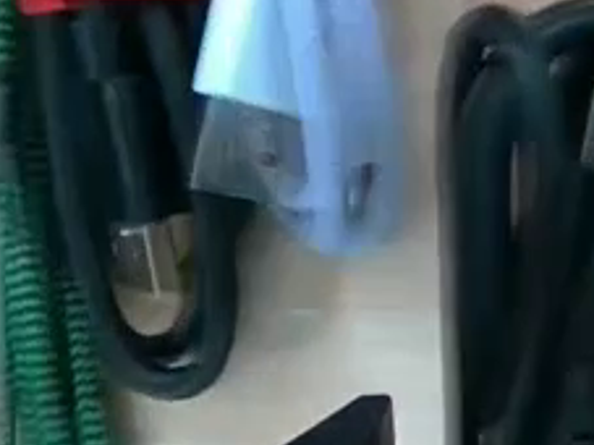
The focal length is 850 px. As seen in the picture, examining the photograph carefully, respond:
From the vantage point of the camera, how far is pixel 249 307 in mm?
147

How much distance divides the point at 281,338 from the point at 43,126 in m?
0.052

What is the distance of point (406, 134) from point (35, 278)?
0.072 m

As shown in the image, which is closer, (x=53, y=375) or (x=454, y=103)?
(x=454, y=103)

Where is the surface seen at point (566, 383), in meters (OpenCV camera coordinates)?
(0.031, 0.019, 0.094)

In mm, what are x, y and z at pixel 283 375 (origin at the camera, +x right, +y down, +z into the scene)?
(-2, 26, 144)

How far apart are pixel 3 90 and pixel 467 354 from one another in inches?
3.51

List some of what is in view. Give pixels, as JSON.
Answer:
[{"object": "white cable", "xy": [299, 40]}, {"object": "green-black braided cable", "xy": [45, 409]}, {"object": "coiled black cable", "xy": [571, 304]}]

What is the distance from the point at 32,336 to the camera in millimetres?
159

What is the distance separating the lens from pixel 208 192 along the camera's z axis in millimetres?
127

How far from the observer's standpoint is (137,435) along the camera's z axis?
16.8 cm

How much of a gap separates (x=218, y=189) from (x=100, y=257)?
33mm

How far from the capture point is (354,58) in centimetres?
11.1

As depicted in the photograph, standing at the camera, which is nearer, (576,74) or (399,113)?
(576,74)

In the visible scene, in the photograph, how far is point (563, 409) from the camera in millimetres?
95

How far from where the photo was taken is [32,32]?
0.140 m

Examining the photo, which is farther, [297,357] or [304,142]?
[297,357]

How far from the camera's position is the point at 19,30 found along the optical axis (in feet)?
0.486
